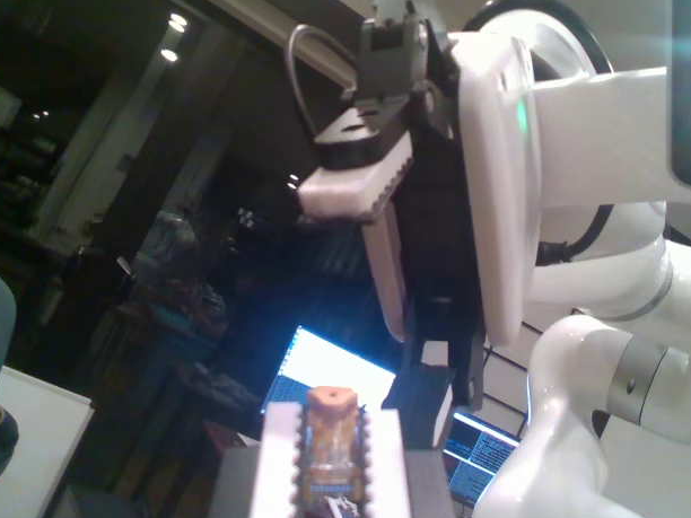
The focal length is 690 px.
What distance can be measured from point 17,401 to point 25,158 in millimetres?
1243

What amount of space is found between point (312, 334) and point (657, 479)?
1.22 m

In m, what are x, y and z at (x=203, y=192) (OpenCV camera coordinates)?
(-0.647, -0.304, 3.154)

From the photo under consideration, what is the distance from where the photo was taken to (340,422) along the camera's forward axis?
0.12 m

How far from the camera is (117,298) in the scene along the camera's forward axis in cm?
297.1

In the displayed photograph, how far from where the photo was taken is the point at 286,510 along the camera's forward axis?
104mm

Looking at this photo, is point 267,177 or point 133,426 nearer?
point 133,426

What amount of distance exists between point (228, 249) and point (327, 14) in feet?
4.70

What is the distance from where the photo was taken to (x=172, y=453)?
2.97 metres

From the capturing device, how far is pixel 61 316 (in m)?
2.91

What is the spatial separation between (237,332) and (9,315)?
1639 mm

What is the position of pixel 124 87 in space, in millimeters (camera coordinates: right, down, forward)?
(-967, -751, 3048)

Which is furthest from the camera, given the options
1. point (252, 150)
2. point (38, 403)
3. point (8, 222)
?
point (252, 150)

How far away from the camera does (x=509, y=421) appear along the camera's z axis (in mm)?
3092

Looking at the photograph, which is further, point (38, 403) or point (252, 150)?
point (252, 150)

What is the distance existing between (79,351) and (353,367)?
121.5 centimetres

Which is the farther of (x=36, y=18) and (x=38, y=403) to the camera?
(x=36, y=18)

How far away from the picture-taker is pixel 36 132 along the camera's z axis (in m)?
2.97

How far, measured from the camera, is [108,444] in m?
2.93

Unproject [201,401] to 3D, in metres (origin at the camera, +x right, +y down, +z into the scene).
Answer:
(-0.637, 0.629, 3.052)

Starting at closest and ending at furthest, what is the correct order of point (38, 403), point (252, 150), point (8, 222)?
point (38, 403)
point (8, 222)
point (252, 150)

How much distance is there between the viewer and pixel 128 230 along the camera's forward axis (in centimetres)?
298.4

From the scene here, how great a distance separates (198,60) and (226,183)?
55.2 centimetres
